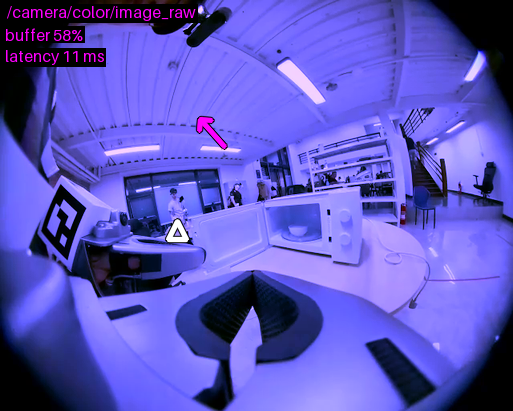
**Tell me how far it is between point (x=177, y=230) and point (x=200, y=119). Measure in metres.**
2.26 m

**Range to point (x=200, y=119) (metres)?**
2.06 m

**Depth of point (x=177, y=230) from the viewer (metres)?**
1.89 m

